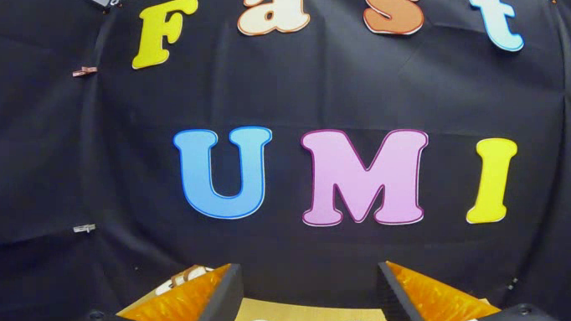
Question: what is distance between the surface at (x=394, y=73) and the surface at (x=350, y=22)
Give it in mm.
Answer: 235 mm

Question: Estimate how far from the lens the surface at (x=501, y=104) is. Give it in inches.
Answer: 25.0 in

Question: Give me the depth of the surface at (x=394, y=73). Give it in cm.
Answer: 71.2 cm

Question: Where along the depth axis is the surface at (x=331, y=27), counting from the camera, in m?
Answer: 0.742 m

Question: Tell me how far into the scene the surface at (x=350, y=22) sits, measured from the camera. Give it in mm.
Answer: 732 mm

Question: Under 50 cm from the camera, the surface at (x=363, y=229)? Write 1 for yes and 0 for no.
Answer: 0

